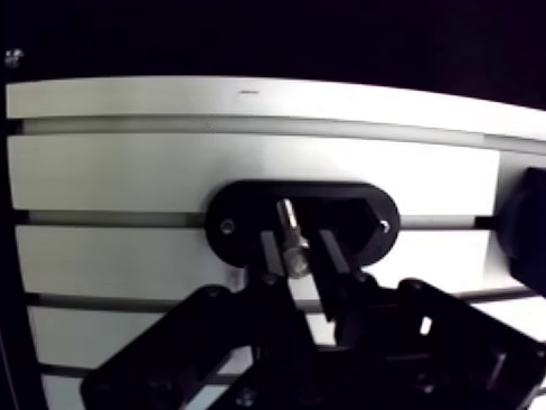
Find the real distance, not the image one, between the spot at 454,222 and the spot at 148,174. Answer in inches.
7.2 in
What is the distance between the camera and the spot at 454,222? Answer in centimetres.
25.1 cm
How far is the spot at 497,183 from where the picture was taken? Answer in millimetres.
242 mm
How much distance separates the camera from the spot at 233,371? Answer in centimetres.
24.3 cm
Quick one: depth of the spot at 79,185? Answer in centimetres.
20.7 cm
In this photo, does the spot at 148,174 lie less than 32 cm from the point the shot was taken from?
Yes
